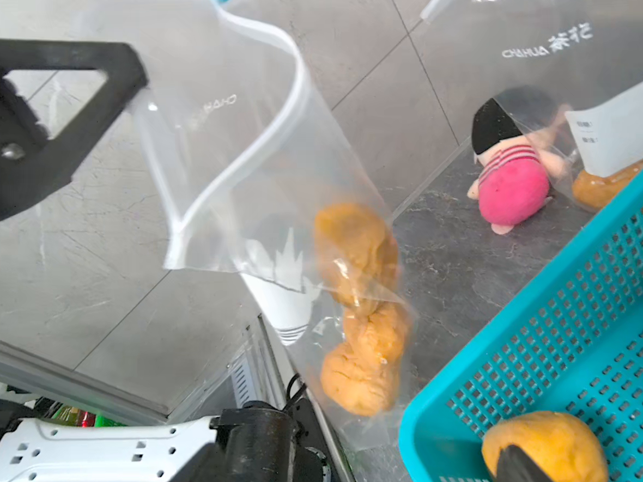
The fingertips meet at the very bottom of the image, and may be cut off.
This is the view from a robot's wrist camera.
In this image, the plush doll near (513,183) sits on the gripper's right.
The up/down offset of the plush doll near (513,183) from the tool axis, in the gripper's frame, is 4 cm down.
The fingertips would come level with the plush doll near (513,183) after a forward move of 36 cm.
